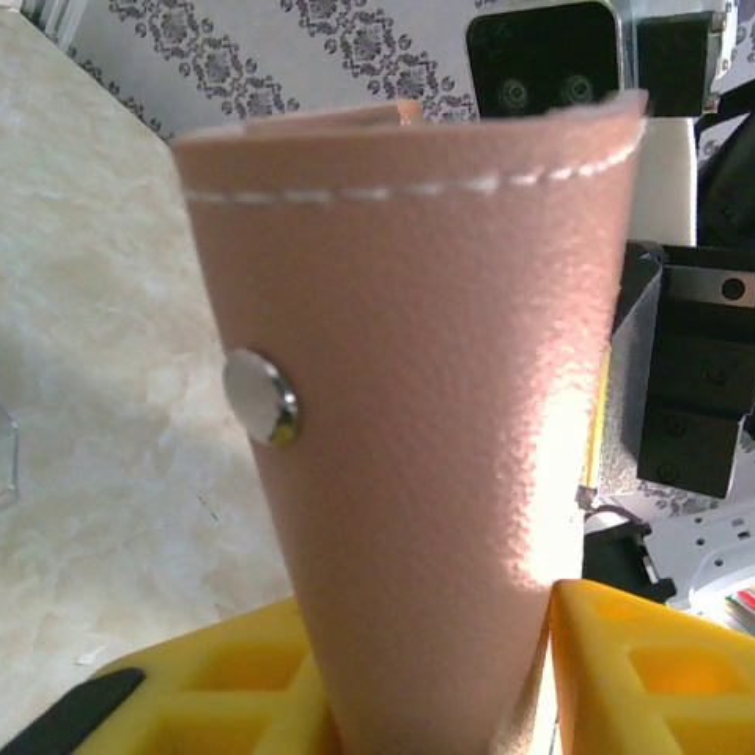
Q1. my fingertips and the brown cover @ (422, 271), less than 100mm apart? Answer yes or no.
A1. yes

